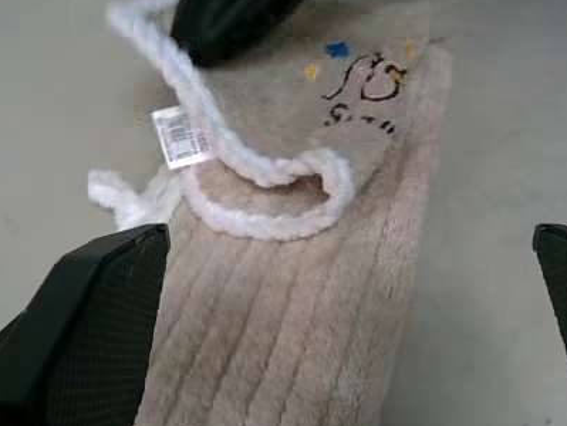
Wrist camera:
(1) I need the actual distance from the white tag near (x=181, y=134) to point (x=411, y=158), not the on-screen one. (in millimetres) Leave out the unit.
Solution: 92
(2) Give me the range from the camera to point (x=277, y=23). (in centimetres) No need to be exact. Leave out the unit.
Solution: 23
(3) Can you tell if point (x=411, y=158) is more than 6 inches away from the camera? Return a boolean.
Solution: True
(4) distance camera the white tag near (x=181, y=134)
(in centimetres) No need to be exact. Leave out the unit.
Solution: 23
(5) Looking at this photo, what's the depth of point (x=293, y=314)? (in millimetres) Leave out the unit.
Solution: 185
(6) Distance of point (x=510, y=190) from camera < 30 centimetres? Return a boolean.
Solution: True
